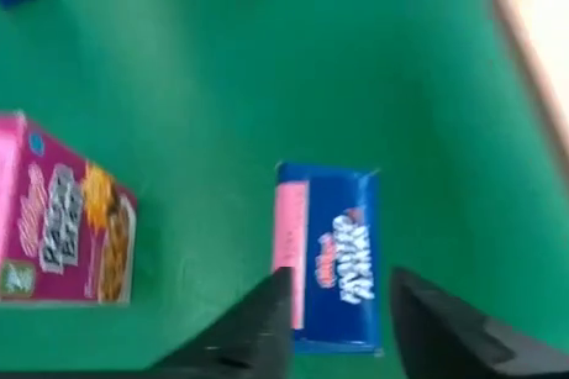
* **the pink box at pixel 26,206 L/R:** left
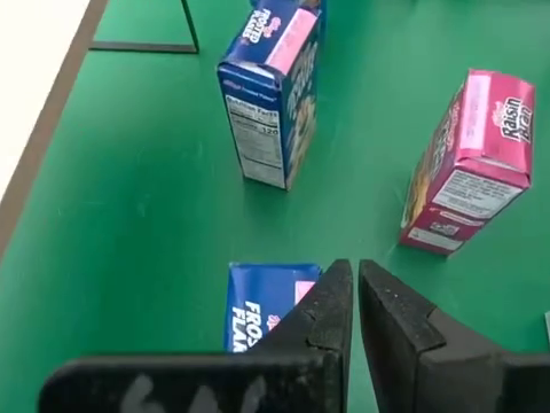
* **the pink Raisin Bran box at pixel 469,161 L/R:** right
